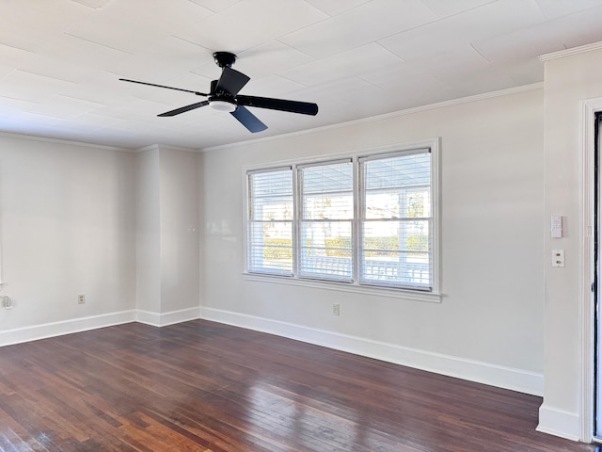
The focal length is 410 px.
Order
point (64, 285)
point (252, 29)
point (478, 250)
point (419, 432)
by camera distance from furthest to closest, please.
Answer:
point (64, 285) > point (478, 250) > point (419, 432) > point (252, 29)

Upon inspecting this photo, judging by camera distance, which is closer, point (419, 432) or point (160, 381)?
point (419, 432)

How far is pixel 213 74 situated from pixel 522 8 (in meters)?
1.97

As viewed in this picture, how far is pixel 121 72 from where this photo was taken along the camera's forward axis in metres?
2.93

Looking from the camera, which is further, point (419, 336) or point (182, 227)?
point (182, 227)

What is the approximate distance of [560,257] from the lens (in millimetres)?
2701

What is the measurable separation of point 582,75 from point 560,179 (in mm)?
660

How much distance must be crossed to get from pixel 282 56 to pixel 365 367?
2886 millimetres

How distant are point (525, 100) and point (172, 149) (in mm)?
4390

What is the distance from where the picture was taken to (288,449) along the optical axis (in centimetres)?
254

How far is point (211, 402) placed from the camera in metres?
3.24

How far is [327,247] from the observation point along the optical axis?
15.6 ft

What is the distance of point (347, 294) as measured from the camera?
452 centimetres

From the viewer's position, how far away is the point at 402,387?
11.5 feet

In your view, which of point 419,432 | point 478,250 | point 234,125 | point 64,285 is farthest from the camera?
point 64,285

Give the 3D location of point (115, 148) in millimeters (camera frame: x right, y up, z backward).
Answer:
(-2629, 1098, -5855)

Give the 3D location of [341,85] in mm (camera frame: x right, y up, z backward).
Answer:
(325, 1118, -3289)

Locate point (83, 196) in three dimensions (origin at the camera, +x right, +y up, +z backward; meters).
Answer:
(-2.93, 0.40, -5.56)

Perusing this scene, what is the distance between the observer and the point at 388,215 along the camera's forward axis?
4.21 m

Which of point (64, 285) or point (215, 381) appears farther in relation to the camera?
point (64, 285)

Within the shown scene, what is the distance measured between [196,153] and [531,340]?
4827 millimetres

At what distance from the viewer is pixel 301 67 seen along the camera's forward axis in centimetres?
290

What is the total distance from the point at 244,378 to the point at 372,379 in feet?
3.77
